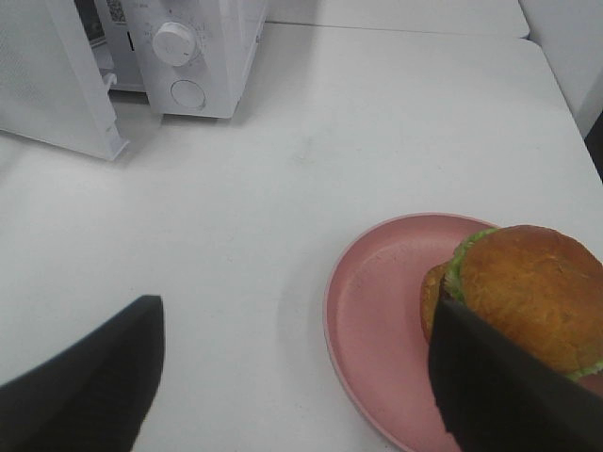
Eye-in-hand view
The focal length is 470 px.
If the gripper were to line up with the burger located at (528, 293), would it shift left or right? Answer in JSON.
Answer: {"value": "right"}
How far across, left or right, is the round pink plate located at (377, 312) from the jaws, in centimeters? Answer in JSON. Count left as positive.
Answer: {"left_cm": -6.5}
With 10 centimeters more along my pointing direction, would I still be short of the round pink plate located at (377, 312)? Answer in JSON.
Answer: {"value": true}
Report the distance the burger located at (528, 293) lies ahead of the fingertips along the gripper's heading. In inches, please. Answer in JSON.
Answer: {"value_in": 5.4}
